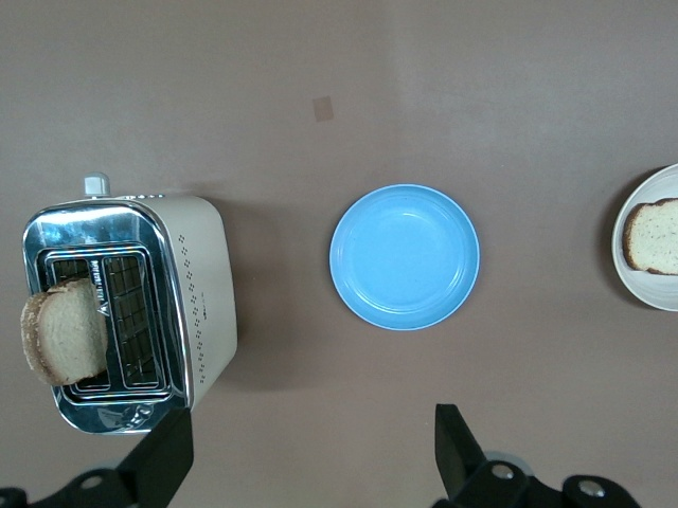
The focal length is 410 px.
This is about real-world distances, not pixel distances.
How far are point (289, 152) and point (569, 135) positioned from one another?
36.8 cm

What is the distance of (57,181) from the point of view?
0.572 metres

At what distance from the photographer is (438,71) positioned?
1.725 ft

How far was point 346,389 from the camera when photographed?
60.6 cm

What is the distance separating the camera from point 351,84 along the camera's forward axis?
1.748 feet

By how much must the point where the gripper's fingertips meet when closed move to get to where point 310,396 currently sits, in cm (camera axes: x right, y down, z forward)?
(-3.6, 14.3, 44.6)

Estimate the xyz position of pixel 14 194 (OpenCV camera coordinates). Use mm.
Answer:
(-466, -91, 578)

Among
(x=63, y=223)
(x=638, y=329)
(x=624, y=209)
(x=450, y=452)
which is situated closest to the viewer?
(x=450, y=452)

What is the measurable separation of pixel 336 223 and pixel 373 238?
0.055 meters

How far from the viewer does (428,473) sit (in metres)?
0.623

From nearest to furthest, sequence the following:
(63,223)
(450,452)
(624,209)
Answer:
(450,452) → (63,223) → (624,209)

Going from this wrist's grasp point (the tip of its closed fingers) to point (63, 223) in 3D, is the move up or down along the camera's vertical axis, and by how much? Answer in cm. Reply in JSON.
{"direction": "up", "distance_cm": 9.6}

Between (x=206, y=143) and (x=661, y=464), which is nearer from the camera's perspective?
(x=206, y=143)

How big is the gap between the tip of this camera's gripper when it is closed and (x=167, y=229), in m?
0.304

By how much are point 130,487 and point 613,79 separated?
64.2 cm

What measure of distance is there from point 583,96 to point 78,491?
62.4 centimetres

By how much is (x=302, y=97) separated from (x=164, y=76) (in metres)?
0.186

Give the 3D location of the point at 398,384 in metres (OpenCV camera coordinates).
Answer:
(0.083, 0.185, 0.600)

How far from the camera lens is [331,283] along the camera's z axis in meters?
0.579

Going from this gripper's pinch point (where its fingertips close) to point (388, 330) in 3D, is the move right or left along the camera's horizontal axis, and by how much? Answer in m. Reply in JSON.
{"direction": "right", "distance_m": 0.076}

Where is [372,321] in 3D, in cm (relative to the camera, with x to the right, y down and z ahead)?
(4.1, 8.6, 56.6)

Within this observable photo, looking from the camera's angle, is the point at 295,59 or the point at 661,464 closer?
the point at 295,59

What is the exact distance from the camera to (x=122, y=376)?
0.424 meters

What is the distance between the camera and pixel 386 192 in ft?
1.766

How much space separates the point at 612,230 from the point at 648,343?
0.569ft

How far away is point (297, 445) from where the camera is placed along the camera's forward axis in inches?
24.61

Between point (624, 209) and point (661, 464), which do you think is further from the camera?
point (661, 464)
